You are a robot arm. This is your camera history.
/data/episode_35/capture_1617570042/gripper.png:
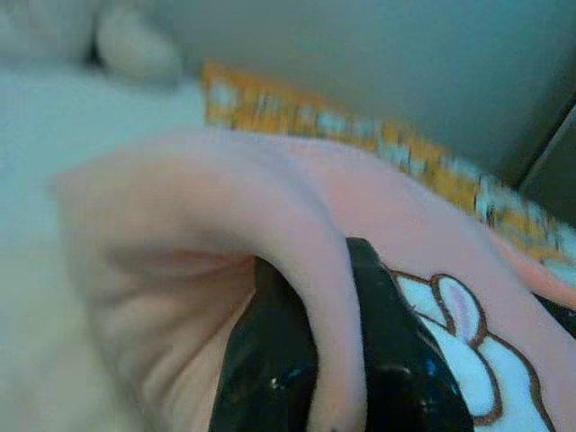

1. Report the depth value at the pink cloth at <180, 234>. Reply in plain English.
92 mm or so.
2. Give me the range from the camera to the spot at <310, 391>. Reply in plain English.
That's 56 mm.
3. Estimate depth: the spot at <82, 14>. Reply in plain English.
Looks like 842 mm.
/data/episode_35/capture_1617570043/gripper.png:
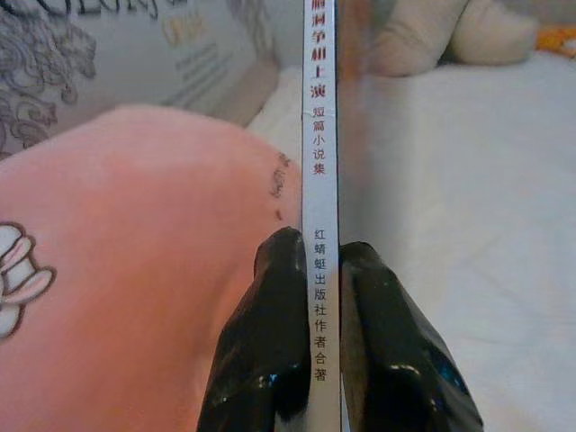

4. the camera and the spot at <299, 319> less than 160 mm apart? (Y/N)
Y
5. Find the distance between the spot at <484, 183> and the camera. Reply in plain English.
Approximately 491 mm.
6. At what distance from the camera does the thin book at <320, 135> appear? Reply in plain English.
96 mm, roughly.
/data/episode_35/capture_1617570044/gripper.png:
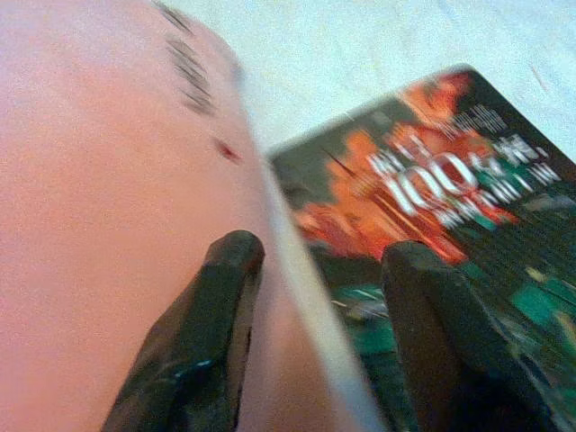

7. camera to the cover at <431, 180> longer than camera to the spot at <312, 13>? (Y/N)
N
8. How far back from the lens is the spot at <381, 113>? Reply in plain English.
219 mm, roughly.
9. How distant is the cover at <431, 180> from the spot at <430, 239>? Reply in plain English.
roughly 34 mm
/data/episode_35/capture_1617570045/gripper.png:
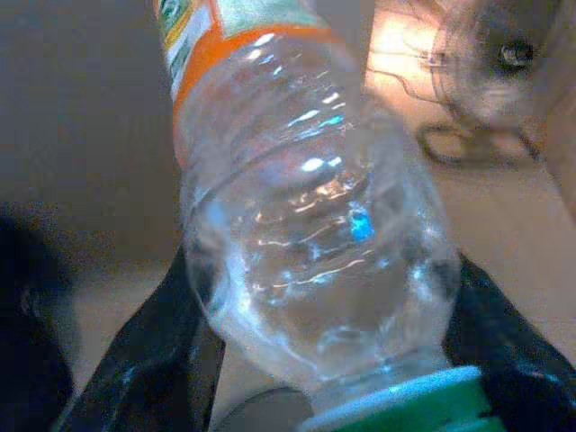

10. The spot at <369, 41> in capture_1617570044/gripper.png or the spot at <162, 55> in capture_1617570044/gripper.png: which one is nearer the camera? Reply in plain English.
That would be the spot at <162, 55> in capture_1617570044/gripper.png.
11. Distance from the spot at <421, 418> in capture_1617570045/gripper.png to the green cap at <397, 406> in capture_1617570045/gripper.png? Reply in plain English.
Estimated: 4 mm.
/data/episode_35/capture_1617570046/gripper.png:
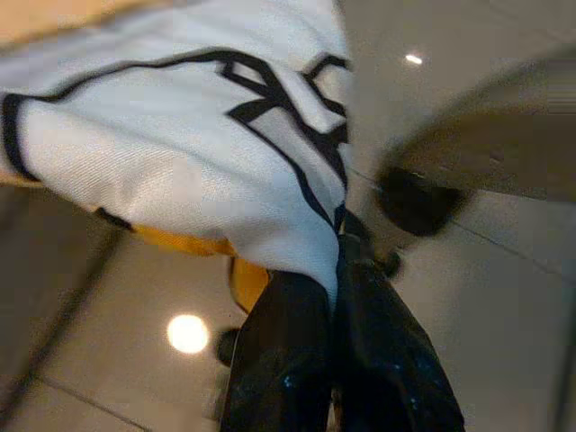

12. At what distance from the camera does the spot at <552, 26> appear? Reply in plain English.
858 mm or so.
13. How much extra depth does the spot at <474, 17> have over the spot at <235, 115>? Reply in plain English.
Approximately 750 mm.
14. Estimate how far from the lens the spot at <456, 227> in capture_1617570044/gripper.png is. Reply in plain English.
Approximately 173 mm.
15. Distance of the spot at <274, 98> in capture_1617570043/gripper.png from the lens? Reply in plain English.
About 886 mm from the camera.
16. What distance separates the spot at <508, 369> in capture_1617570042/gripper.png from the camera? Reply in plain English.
Its depth is about 98 mm.
